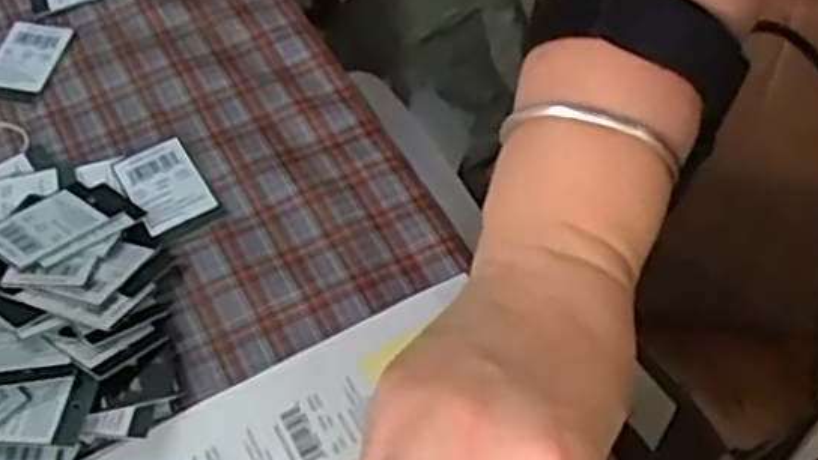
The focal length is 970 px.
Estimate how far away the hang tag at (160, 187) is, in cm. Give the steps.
Edges: (145, 149), (188, 224)
Real span ~ 3.6 cm
Span in pixels = sqrt((188 - 145)**2 + (224 - 149)**2) = 86 px
Distance from the camera = focal length * real span / span in pixels = 970 * 3.6 / 86 = 40.6 cm
